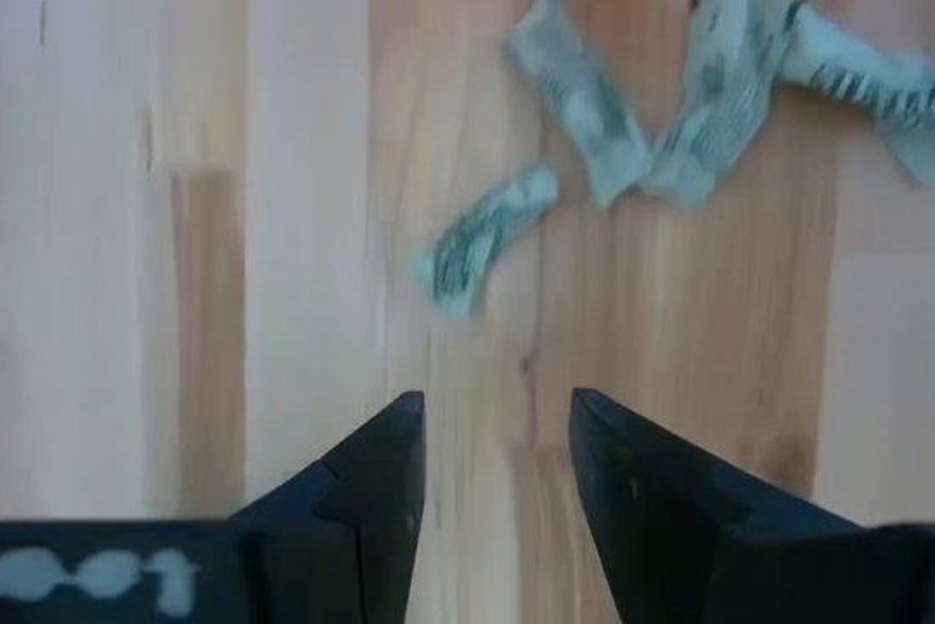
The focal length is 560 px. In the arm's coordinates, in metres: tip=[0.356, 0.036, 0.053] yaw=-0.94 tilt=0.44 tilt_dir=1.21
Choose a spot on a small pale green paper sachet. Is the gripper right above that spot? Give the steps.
Small pale green paper sachet: pixel (927, 104)
Where the gripper would land: (536, 383)
Gap right in the picture ≈ 0.093 m
Gap up in the picture ≈ 0.068 m
Picture right, in the arm's axes = (cos(yaw), sin(yaw)) = (cos(-0.94), sin(-0.94)) = (0.590, -0.808)
Picture up, in the arm's axes = (-sin(yaw), cos(yaw)) = (0.808, 0.590)
Move = gap right * picture right + gap up * picture up = 0.093 * (0.590, -0.808) + 0.068 * (0.808, 0.590) = (0.110, -0.035) m
Target = tip + move = (0.356, 0.036) + (0.110, -0.035) = (0.466, 0.001) m
Distance to move = sqrt(0.110^2 + (-0.035)^2) = 0.115 m
Lined up (within 0.02 m)? 0.115 >= 0.02, so no
